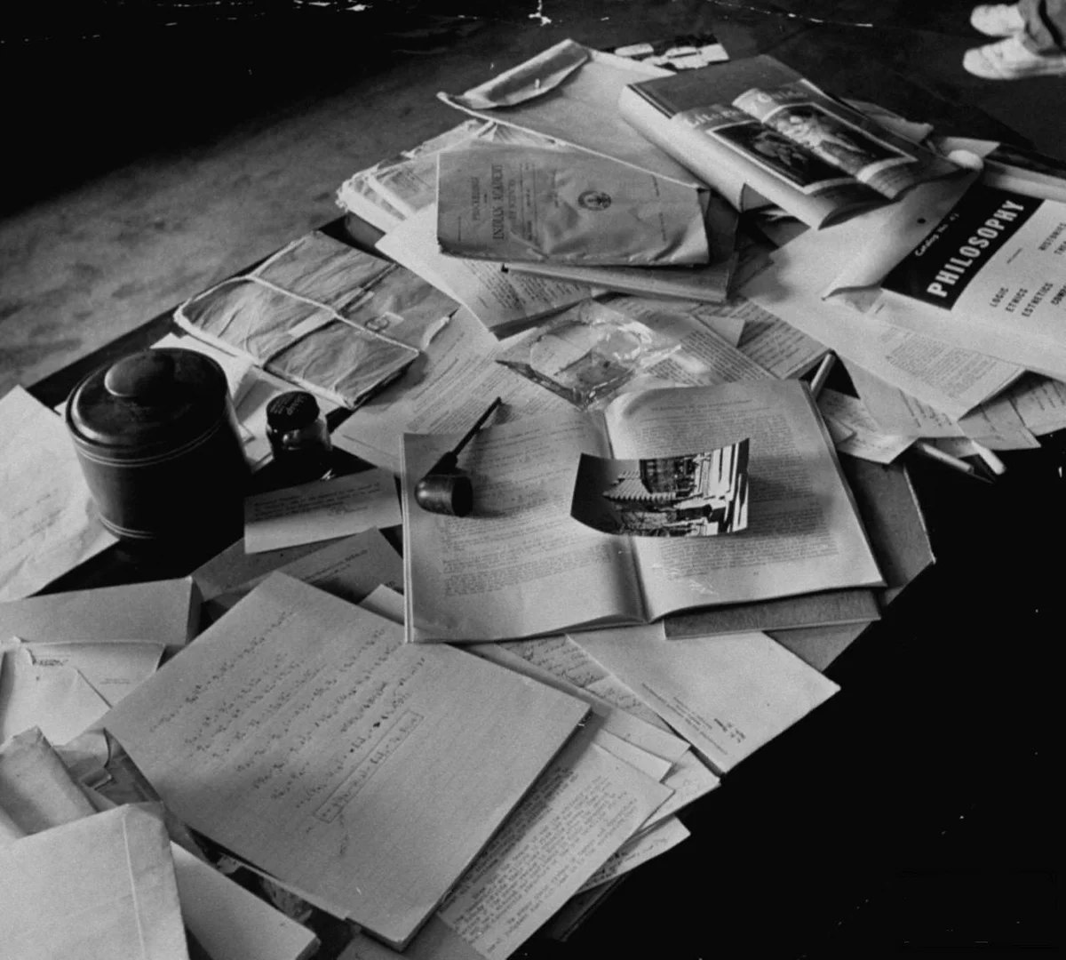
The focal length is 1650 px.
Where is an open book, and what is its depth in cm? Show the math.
Location: (628, 572)
Endpoints: (406, 555), (846, 486)
Span in the image = √((846 − 406)² + (555 − 486)²) = 445 px
Actual span ≈ 32.0 cm
Depth = focal length × actual span / span in the image = 1650 × 32.0 / 445 = 118.7 cm
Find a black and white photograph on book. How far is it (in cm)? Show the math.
Location: (664, 494)
Endpoints: (575, 498), (747, 490)
Span in the image = √((747 − 575)² + (498 − 490)²) = 172 px
Actual span ≈ 12.6 cm
Depth = focal length × actual span / span in the image = 1650 × 12.6 / 172 = 120.9 cm
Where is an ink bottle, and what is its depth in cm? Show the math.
Location: (298, 437)
Endpoints: (286, 393), (310, 481)
Span in the image = √((310 − 286)² + (481 − 393)²) = 91 px
Actual span ≈ 6.9 cm
Depth = focal length × actual span / span in the image = 1650 × 6.9 / 91 = 125.1 cm
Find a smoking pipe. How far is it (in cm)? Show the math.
Location: (449, 478)
Endpoints: (433, 512), (497, 396)
Span in the image = √((497 − 433)² + (512 − 396)²) = 132 px
Actual span ≈ 9.6 cm
Depth = focal length × actual span / span in the image = 1650 × 9.6 / 132 = 120.0 cm
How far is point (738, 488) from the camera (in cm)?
119.3
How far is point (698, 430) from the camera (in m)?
1.272
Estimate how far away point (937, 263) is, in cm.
140.4
